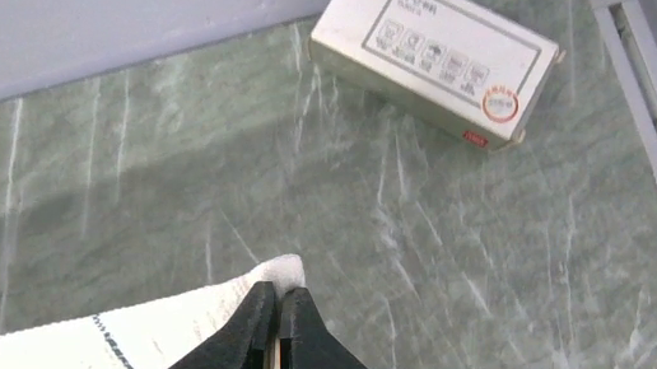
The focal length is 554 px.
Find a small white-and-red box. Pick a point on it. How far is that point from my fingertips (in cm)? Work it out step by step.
Where the fingertips would meet: at (282, 299), depth ~ 14.9 cm
Small white-and-red box: at (436, 48), depth ~ 27.1 cm
Ahead = object depth - fingertip depth = 27.1 - 14.9 = 12.2 cm
Right of the fingertips ~ 7.1 cm
Down from the fingertips ~ -10.8 cm
Total distance = sqrt(ahead**2 + right**2 + down**2) = sqrt(12.2**2 + 7.1**2 + (-10.8)**2) = 17.8 cm
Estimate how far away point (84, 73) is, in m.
0.313
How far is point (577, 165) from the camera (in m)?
0.295
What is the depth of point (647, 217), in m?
0.290
